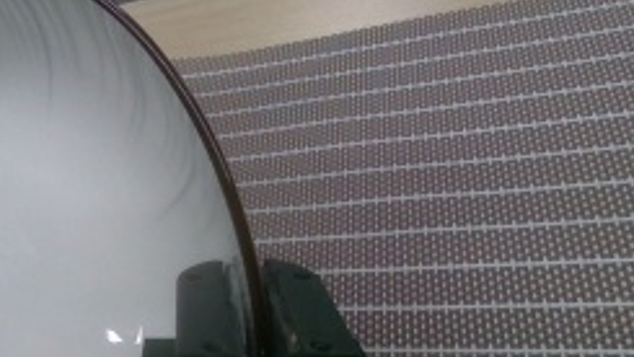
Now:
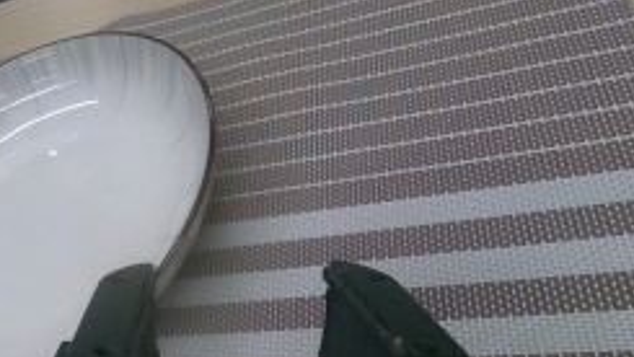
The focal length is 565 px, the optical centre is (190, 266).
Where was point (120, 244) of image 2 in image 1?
out of view
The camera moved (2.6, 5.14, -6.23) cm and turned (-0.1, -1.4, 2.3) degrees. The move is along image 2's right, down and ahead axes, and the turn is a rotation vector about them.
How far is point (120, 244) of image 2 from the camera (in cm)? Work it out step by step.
In image 1: out of view, so can't triangulate
Depth by eye ~ 22.4 cm
